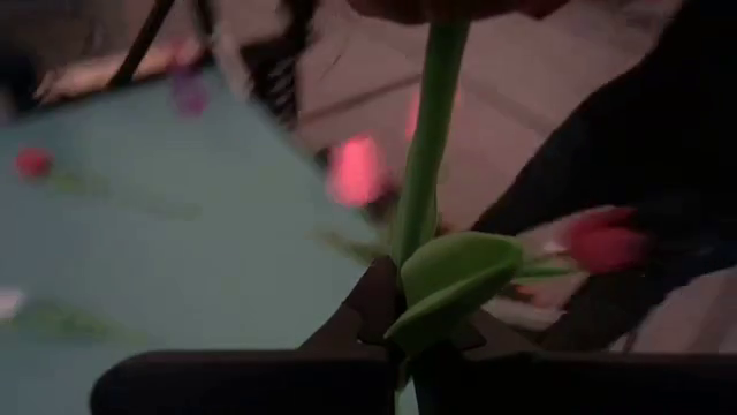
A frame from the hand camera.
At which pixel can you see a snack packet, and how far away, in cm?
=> I don't see the snack packet anywhere in the frame.
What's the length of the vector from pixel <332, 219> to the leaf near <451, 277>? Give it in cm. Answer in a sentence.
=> Measured point to point, pixel <332, 219> and the leaf near <451, 277> are 56.0 cm apart.
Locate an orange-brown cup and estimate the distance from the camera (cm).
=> This photo doesn't show any orange-brown cup.
